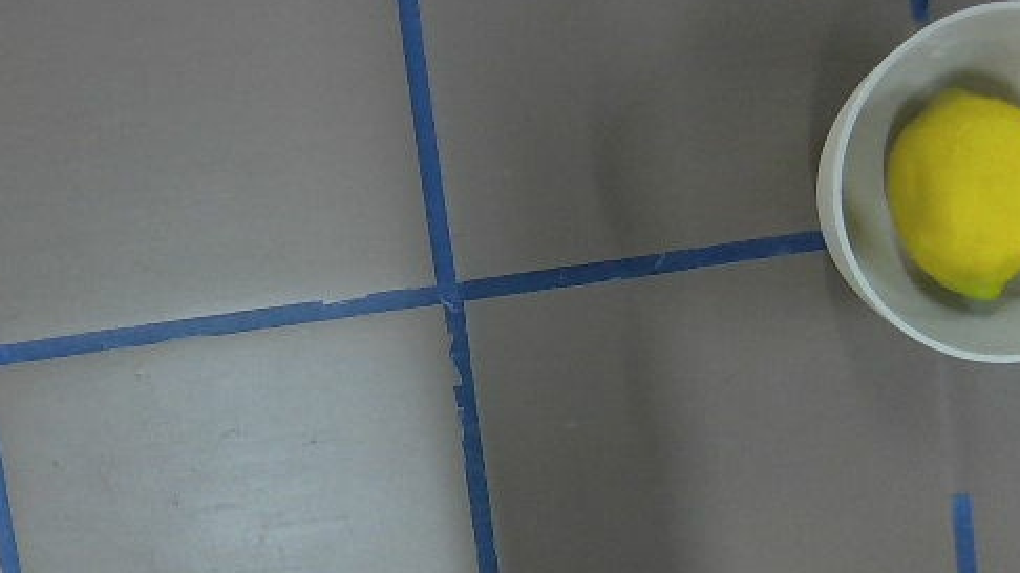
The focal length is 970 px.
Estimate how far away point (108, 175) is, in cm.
47.7
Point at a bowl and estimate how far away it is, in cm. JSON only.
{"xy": [1002, 49], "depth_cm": 43.0}
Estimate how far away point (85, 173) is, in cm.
47.7
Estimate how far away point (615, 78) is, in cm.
47.1
